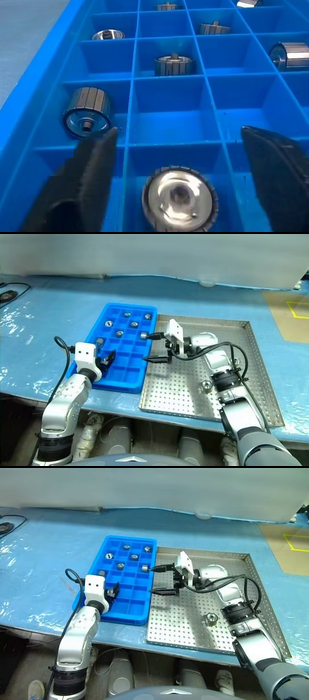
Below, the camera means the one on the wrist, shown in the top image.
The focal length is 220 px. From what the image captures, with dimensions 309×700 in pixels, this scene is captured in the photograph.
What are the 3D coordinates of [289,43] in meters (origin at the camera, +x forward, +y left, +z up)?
(0.185, -0.114, 0.061)

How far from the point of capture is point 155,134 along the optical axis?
16.9 cm

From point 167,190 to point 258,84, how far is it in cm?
10.5

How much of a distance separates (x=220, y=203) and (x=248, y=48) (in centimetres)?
14.2

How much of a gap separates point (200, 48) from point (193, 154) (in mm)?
112

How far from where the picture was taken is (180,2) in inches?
10.81

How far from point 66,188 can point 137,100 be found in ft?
0.39

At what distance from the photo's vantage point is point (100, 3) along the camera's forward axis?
25.9cm

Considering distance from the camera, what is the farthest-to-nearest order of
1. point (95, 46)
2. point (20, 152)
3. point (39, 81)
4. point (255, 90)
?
point (95, 46), point (255, 90), point (39, 81), point (20, 152)

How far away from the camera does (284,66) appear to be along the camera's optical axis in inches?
7.22

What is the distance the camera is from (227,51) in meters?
0.20

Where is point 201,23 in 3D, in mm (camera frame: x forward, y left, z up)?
(236, -51, 98)

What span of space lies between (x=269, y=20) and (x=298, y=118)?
14.7cm

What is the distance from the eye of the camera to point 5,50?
0.28 metres

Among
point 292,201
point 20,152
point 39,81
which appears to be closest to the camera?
point 292,201

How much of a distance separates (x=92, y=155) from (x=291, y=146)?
0.216 ft

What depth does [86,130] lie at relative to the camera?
15.8 centimetres

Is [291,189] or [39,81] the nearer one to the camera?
[291,189]

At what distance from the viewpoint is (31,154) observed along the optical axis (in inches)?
4.63

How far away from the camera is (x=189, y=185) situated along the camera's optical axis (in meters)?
0.12

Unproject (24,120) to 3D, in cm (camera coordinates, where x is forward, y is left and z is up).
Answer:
(11.6, 6.8, -0.2)

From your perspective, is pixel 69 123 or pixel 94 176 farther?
pixel 69 123

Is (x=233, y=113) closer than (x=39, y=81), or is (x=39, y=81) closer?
(x=39, y=81)
